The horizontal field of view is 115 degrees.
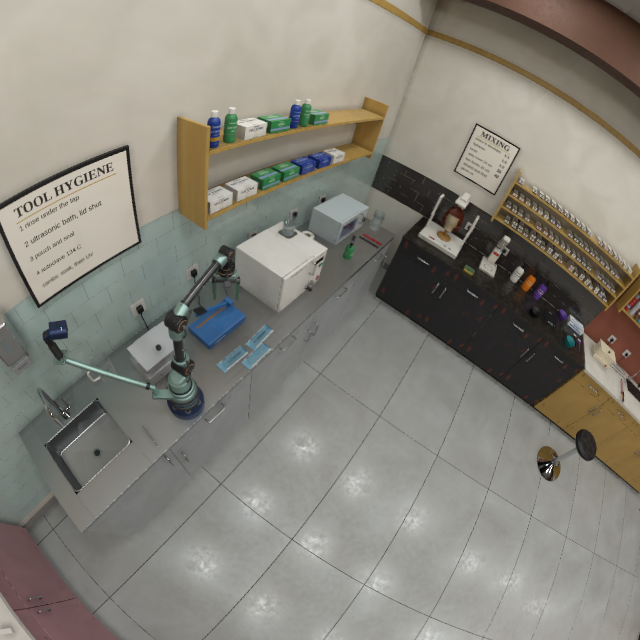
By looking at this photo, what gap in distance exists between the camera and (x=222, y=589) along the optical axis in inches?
56.25

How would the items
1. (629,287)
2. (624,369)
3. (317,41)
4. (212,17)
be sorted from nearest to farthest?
(212,17), (317,41), (629,287), (624,369)

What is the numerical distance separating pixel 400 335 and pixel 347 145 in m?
1.85

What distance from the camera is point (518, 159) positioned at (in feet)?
7.09

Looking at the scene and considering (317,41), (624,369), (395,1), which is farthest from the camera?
(624,369)

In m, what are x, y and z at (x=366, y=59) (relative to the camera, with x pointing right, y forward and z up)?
(0.311, 1.617, 1.743)

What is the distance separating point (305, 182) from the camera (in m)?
2.08

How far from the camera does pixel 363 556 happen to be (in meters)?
1.75

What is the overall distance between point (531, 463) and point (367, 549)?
1.89m

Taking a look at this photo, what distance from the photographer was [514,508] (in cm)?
212.0

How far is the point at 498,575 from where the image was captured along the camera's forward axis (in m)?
1.71

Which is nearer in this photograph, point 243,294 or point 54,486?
point 54,486

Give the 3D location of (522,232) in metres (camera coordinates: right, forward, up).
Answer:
(1.854, 2.434, 0.801)

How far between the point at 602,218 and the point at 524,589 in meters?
3.30

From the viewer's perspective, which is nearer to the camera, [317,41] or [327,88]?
[317,41]

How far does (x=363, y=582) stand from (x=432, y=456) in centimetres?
115.7

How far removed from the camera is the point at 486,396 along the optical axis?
285.3 cm

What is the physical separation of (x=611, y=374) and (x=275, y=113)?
3.71 m

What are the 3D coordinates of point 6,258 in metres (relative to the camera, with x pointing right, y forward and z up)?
(-1.033, 0.671, 0.203)

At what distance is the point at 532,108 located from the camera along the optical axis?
1815 mm

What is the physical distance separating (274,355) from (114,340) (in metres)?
0.90

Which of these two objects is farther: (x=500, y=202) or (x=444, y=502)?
(x=500, y=202)

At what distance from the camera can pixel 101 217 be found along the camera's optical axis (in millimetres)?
946
